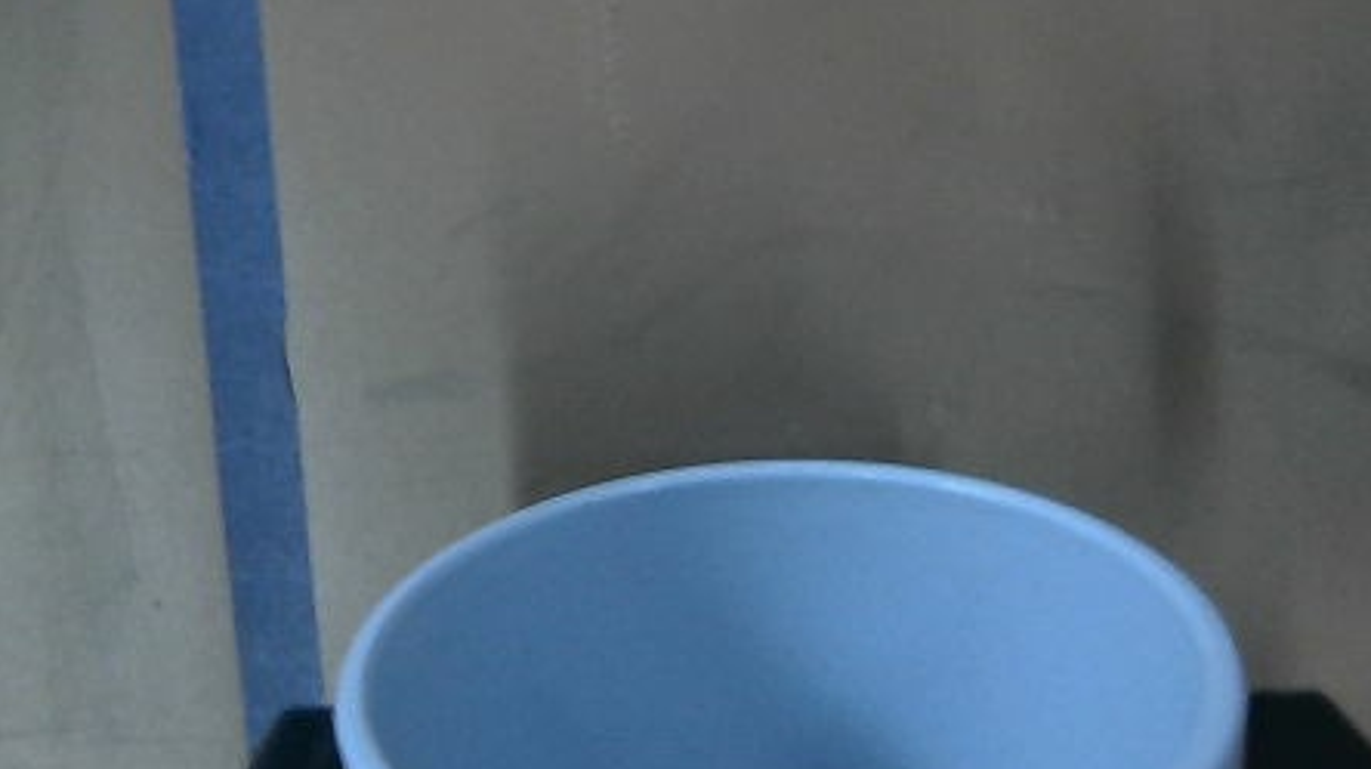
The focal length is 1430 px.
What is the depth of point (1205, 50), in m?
0.164
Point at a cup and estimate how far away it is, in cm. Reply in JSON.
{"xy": [730, 705], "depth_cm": 16.3}
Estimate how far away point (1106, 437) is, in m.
0.169
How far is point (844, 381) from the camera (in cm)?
16.9
